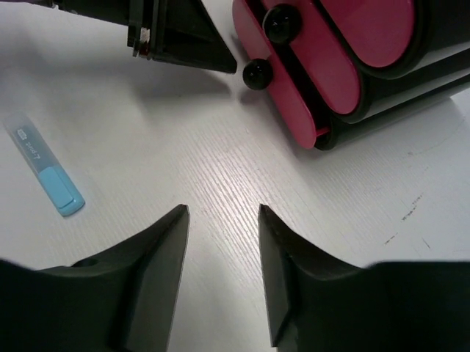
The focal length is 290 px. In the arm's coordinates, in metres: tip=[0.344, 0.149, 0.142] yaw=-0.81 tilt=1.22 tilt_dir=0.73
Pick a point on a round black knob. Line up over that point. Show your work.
Round black knob: at (283, 20)
Where the gripper would land: (217, 241)
Error right in the image ≈ 0.045 m
Error up in the image ≈ 0.159 m
Image right, in the arm's axes = (cos(yaw), sin(yaw)) = (cos(-0.81), sin(-0.81)) = (0.689, -0.724)
Image up, in the arm's axes = (-sin(yaw), cos(yaw)) = (0.724, 0.689)
Move = error right * image right + error up * image up = 0.045 * (0.689, -0.724) + 0.159 * (0.724, 0.689) = (0.146, 0.077) m
Goal = tip + move = (0.344, 0.149) + (0.146, 0.077) = (0.490, 0.226) m
Distance to move = sqrt(0.146^2 + 0.077^2) = 0.165 m
Lined up to begin with (within 0.02 m)? 0.165 >= 0.02, so no
